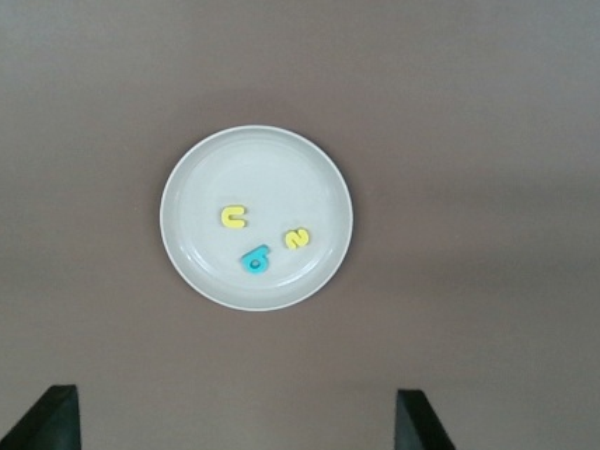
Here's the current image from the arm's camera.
<question>Is the beige plate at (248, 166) still farther away than 200 millimetres along the line the tool tip is pointing? Yes or no?</question>
<answer>Yes</answer>
